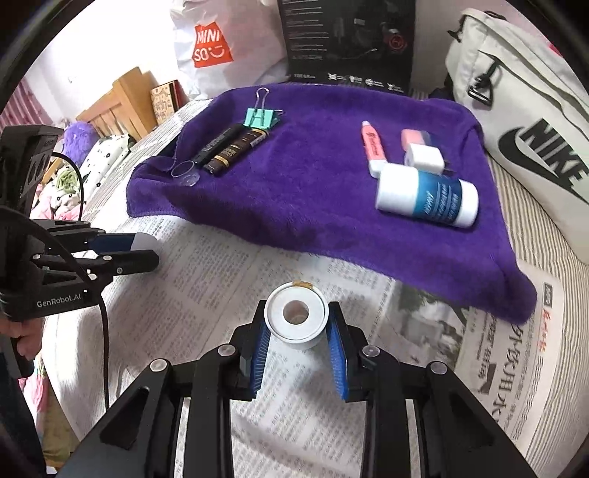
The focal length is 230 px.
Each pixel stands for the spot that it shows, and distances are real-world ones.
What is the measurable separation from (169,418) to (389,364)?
0.08 metres

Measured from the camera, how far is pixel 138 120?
0.60 m

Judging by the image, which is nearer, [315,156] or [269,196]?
[269,196]

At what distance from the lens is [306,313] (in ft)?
0.35

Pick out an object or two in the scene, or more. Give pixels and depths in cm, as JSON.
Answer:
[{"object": "newspaper", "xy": [220, 279], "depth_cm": 15.9}, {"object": "white tape roll", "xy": [296, 316], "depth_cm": 10.6}]

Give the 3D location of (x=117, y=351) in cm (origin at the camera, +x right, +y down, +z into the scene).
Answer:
(-15.3, 8.5, 13.1)

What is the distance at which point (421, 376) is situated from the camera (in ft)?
0.22

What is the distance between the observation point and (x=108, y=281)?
4.56 inches

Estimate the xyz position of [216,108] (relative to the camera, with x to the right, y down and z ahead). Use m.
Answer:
(-0.113, -0.194, 0.251)

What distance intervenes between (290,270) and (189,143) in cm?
20.2

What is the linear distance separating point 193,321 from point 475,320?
7.87 inches

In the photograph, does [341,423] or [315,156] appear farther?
[315,156]

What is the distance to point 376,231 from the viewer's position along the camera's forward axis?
119mm

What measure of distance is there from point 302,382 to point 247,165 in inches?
7.73

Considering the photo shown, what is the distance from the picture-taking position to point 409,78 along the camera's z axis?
0.23 metres

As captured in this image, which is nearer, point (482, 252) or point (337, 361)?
point (337, 361)

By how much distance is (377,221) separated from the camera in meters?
0.16

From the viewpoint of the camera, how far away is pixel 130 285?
6.50 inches
